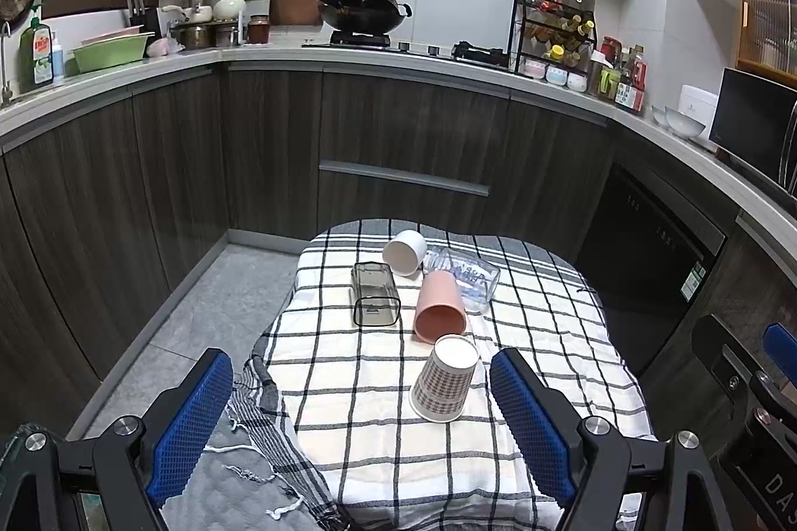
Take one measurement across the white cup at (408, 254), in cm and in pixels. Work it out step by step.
Physical size ≈ 6.7 cm
Endpoints: (393, 238), (419, 266)
Size in the image = √((419 − 393)² + (266 − 238)²) = 38 px
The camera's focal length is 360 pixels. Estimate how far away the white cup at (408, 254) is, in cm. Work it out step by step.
Distance = focal length × physical size / size in the image = 360 × 6.7 / 38 = 63.5 cm
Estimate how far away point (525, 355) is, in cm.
49.9
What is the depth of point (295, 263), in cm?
146.9
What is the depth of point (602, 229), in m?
1.013
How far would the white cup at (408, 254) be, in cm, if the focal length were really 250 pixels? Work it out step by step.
Distance = focal length × physical size / size in the image = 250 × 6.7 / 38 = 44.1 cm
